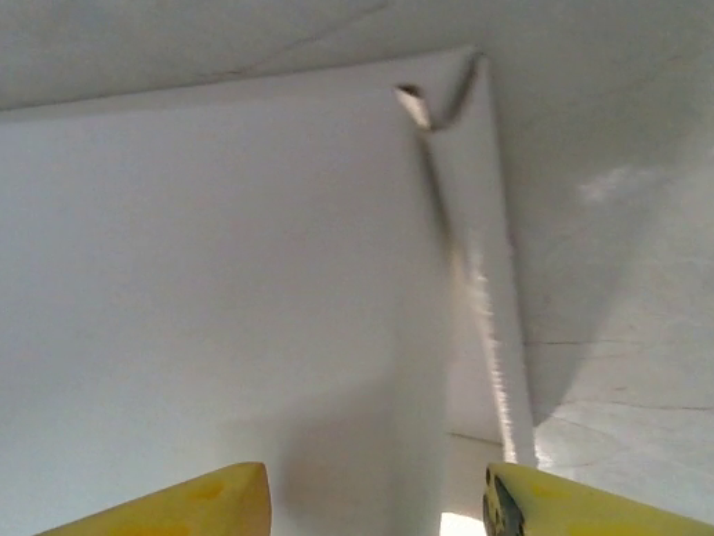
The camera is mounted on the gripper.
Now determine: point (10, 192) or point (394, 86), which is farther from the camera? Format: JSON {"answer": "point (10, 192)"}
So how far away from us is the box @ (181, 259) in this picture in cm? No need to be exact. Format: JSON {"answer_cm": 11}
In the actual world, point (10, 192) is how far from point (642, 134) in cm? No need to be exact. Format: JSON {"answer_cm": 14}
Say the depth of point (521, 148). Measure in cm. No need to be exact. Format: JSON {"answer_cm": 10}
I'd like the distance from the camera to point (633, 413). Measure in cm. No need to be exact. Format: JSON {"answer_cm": 14}
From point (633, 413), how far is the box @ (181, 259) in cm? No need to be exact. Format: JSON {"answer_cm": 12}
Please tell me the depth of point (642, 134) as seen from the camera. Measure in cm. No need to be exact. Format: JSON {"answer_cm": 9}
